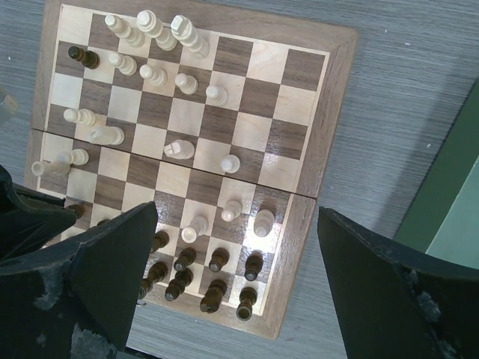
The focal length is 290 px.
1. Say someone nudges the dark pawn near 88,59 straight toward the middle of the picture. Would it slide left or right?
Right
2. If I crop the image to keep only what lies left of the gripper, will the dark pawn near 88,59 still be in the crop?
Yes
